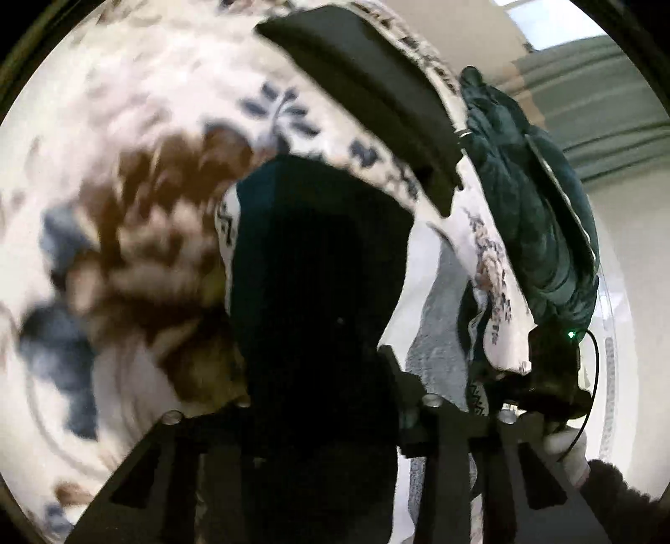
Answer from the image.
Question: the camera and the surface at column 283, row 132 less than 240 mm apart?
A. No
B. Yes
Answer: B.

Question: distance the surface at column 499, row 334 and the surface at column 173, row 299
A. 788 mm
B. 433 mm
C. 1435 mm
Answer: B.

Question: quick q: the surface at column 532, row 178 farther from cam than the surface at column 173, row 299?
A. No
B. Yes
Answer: B.

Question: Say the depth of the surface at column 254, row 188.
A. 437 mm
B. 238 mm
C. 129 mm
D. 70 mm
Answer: C.

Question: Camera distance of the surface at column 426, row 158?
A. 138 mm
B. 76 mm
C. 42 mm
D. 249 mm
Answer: D.

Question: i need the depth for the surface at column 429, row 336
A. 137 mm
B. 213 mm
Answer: B.

